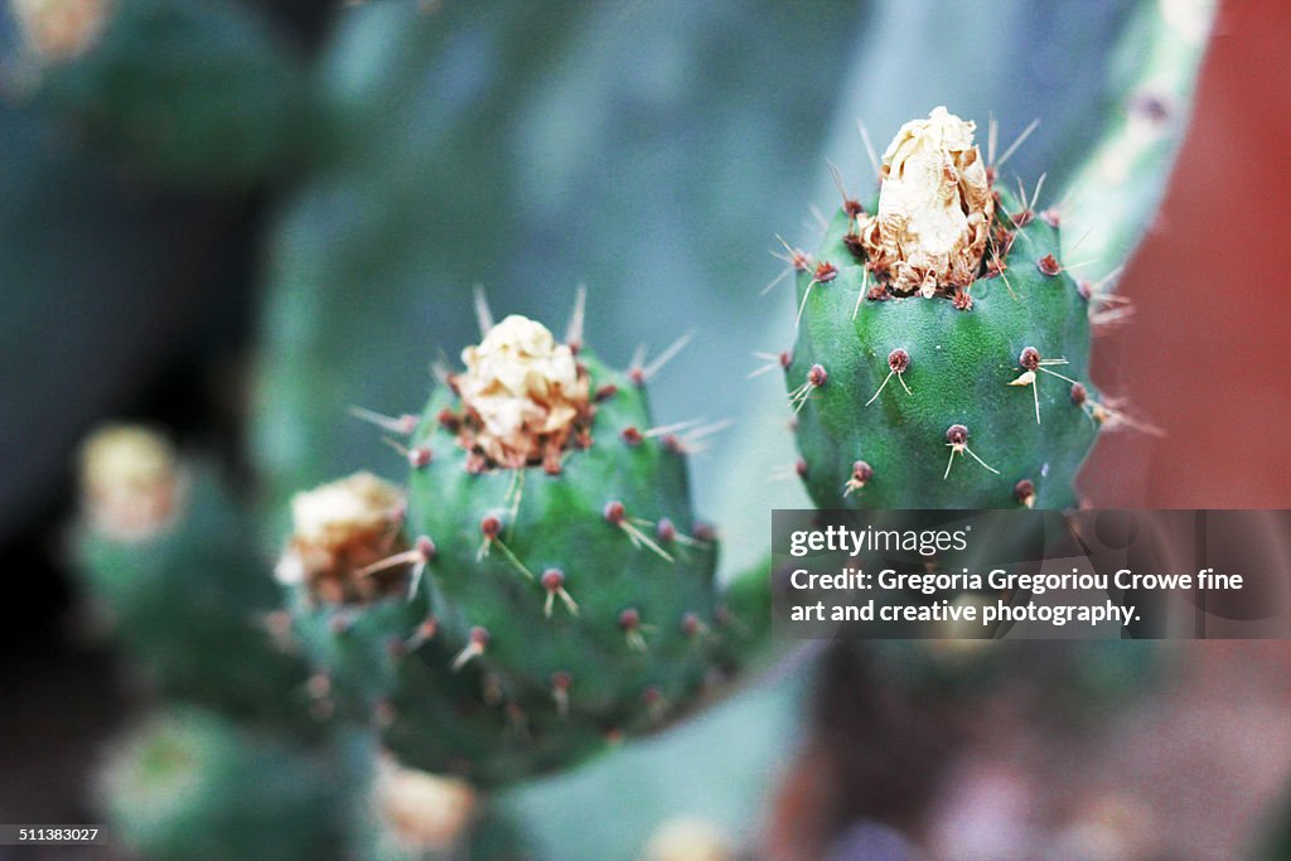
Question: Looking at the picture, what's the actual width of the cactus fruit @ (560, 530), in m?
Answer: A gripper closing on the cactus fruit @ (560, 530) needs an opening of about 0.037 m.

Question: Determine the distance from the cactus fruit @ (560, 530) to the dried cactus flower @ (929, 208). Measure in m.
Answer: The dried cactus flower @ (929, 208) lies at a distance from the cactus fruit @ (560, 530) of about 0.064 m.

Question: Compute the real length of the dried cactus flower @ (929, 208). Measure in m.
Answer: The overall length of the dried cactus flower @ (929, 208) works out to 0.023 m.

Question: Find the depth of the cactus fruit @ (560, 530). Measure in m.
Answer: The cactus fruit @ (560, 530) has a depth from the camera of 0.266 m.

